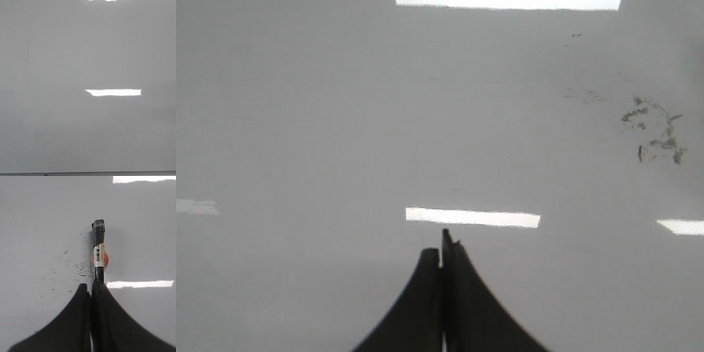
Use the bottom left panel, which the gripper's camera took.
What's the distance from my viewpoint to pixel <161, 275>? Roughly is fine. About 13 in.
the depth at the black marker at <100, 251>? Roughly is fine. About 13 in.
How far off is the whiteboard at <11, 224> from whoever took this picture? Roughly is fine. About 14 in.
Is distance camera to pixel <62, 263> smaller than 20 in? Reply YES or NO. YES.
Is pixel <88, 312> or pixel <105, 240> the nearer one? Pixel <88, 312>.
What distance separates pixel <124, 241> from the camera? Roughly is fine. About 14 in.
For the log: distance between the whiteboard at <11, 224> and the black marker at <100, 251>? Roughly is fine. About 7 in.
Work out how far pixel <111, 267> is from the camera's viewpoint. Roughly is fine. About 14 in.
